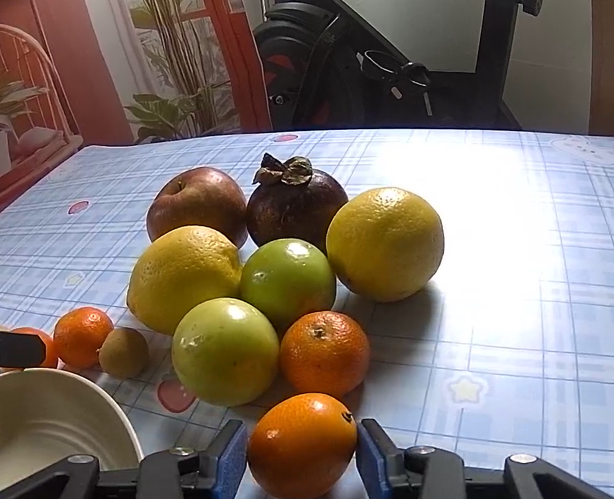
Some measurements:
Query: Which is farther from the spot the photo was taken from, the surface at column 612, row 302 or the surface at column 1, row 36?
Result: Of the surface at column 612, row 302 and the surface at column 1, row 36, the camera is farther from the surface at column 1, row 36.
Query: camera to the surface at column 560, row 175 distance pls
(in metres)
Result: In camera coordinates, the surface at column 560, row 175 has a depth of 0.313 m.
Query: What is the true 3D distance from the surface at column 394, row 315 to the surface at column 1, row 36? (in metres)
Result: The direct distance between the surface at column 394, row 315 and the surface at column 1, row 36 works out to 0.918 m.
